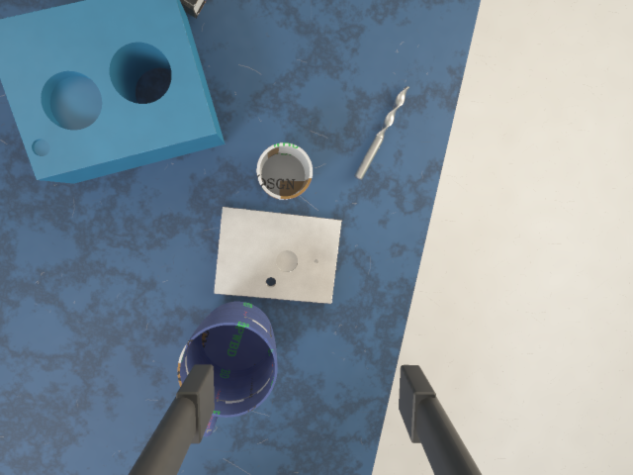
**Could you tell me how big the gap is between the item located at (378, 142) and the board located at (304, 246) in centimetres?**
About 4.9 centimeters

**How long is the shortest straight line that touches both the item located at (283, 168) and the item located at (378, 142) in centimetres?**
About 5.2 centimeters

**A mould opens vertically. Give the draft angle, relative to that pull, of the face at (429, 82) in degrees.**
About 90 degrees

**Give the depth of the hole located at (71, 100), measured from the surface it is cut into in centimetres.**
About 1.4 centimeters

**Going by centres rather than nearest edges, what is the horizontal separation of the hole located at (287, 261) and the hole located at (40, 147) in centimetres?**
About 24.0 centimeters

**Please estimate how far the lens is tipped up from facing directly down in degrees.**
About 8 degrees

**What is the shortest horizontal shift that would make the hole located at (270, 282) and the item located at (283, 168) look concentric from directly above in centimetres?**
About 11.7 centimeters

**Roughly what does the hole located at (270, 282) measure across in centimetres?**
About 1.2 centimeters

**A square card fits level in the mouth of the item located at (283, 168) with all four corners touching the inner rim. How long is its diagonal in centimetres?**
About 4.7 centimeters

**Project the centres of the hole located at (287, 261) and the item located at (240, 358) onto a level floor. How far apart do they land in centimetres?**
About 10.1 centimeters

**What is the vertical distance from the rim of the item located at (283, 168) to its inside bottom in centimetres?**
About 5.3 centimeters

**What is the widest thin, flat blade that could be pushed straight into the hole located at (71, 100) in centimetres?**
About 4.9 centimeters

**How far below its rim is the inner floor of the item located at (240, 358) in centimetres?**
About 8.5 centimeters

